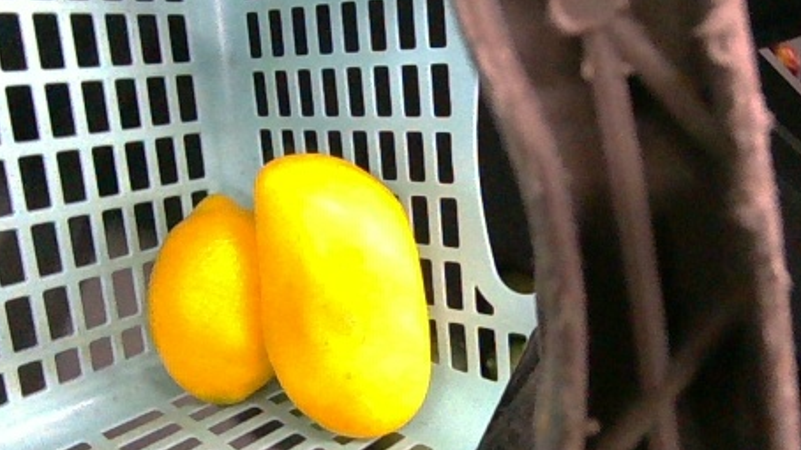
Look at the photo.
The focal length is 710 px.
Operator: What width must the gripper clear to close on the shorter lemon, in metres? Answer in JSON.
Robot: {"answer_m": 0.046}
Operator: Between the longer yellow mango seen at (341, 297) and the shorter lemon seen at (210, 297), what's the distance, in metres? Answer in JSON.
Robot: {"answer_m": 0.054}
Operator: how long is the shorter lemon actually, not in the image
I need it in metres. Answer in JSON.
Robot: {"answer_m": 0.079}
Operator: Tell me the distance between the camera and the longer yellow mango. I need it in metres. Answer in JSON.
Robot: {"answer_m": 0.263}
